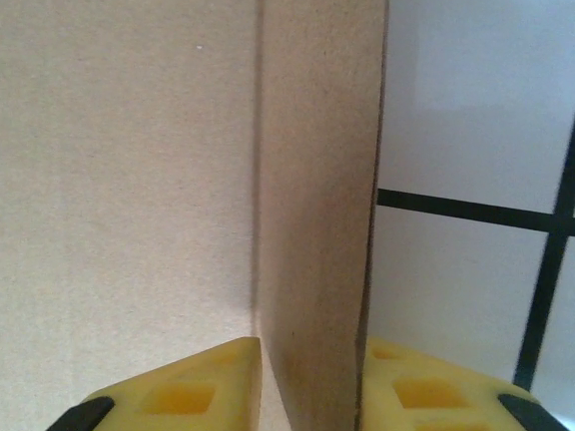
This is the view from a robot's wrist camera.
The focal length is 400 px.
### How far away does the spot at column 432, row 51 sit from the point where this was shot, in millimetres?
85 mm.

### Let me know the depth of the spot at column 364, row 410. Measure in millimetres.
66 mm.

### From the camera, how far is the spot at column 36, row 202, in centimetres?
12.5 cm.

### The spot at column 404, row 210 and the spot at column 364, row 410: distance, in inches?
1.8 in.

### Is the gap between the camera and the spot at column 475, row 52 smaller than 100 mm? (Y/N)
Y.

